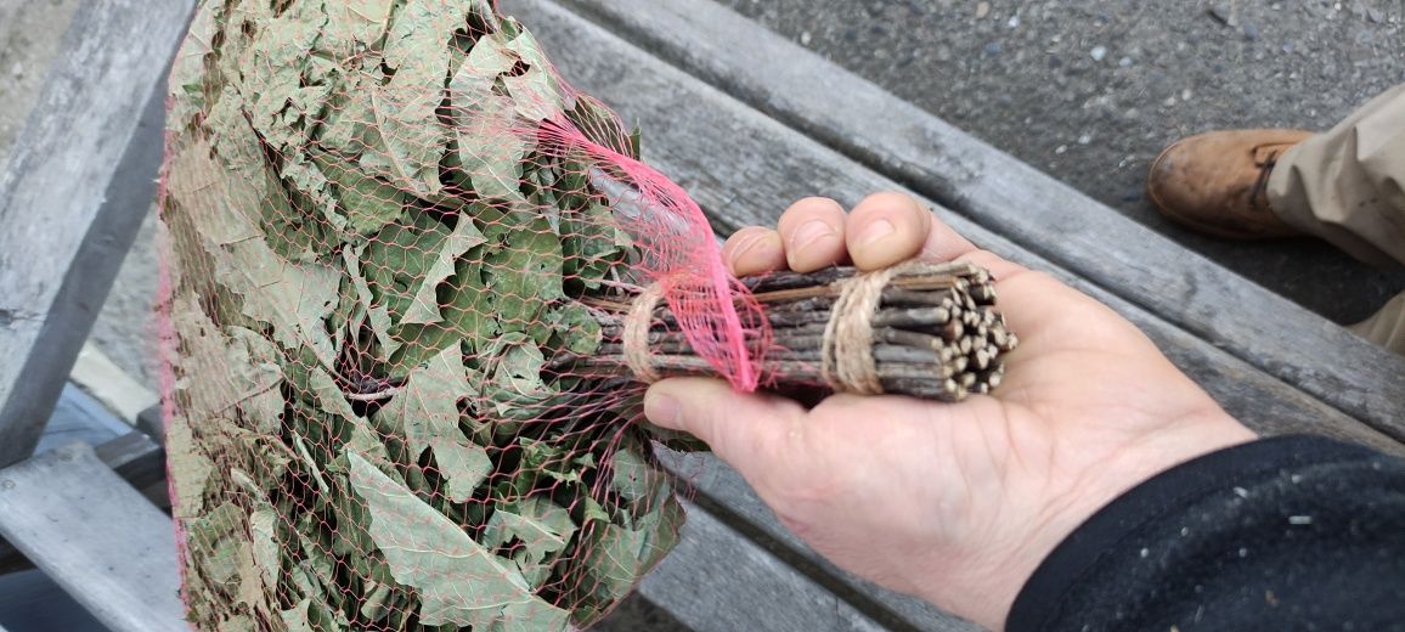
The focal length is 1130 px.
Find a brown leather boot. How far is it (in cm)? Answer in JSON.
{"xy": [1223, 181], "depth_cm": 107.6}
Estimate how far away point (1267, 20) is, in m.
1.183
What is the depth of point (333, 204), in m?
0.675
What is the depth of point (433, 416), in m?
0.652
